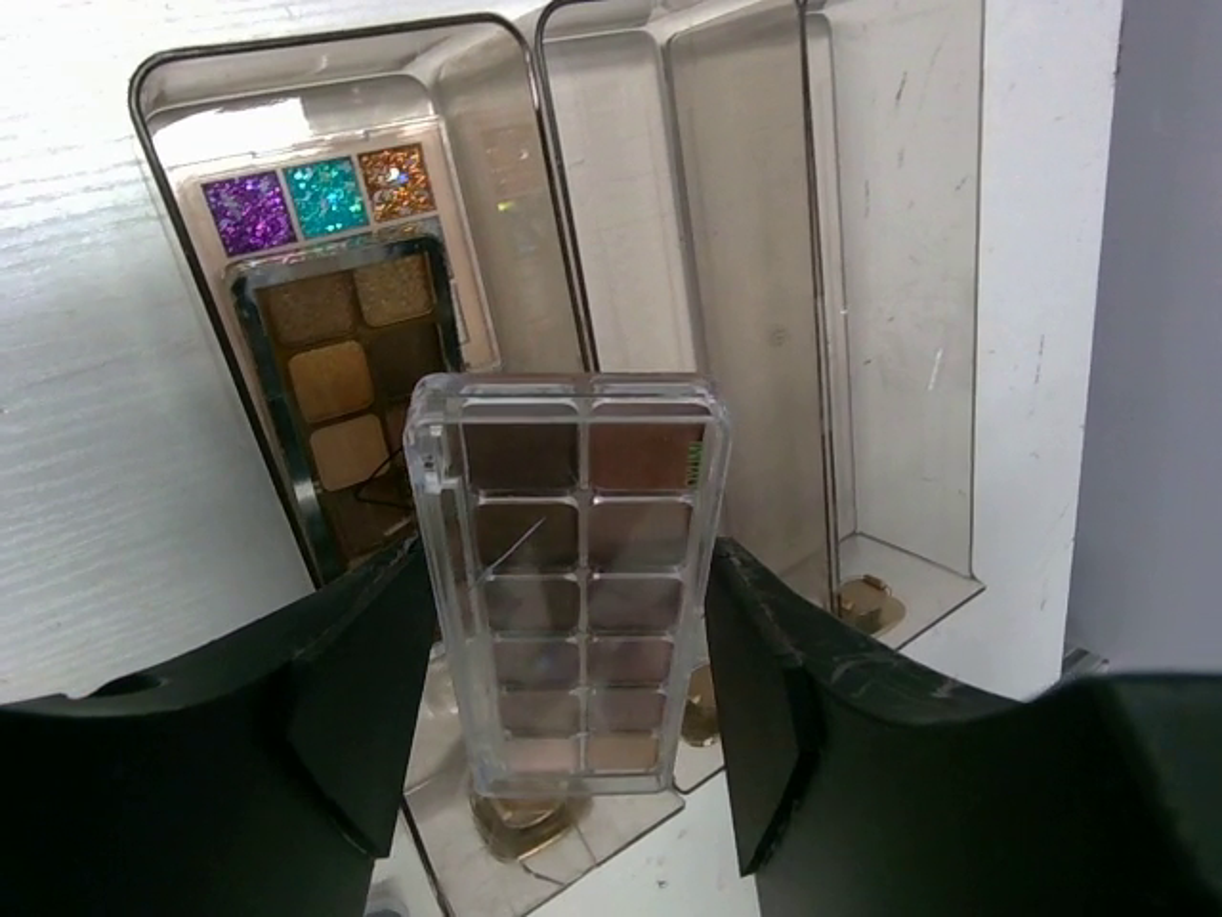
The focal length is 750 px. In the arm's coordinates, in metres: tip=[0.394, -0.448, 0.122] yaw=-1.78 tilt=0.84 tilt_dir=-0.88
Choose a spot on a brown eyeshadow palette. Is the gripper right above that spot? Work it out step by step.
Brown eyeshadow palette: pixel (566, 488)
Where the gripper would land: (569, 550)
Gap right in the image ≈ -0.010 m
Gap up in the image ≈ 0.018 m
Image right, in the arm's axes = (cos(yaw), sin(yaw)) = (cos(-1.78), sin(-1.78)) = (-0.208, -0.978)
Image up, in the arm's axes = (-sin(yaw), cos(yaw)) = (0.978, -0.208)
Move = gap right × image right + gap up × image up = -0.010 × (-0.208, -0.978) + 0.018 × (0.978, -0.208) = (0.020, 0.006) m
Target = tip + move = (0.394, -0.448) + (0.020, 0.006) = (0.414, -0.442) m
Distance to move = √(0.020² + 0.006²) = 0.021 m
Lined up (within 0.02 m)? 0.021 ≥ 0.02, so no
